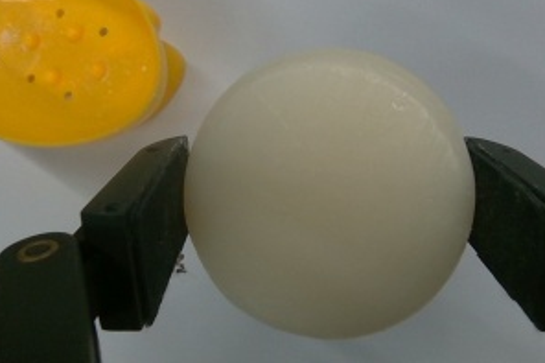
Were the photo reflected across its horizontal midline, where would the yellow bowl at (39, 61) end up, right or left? Left.
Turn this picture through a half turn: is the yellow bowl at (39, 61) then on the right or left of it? Right.
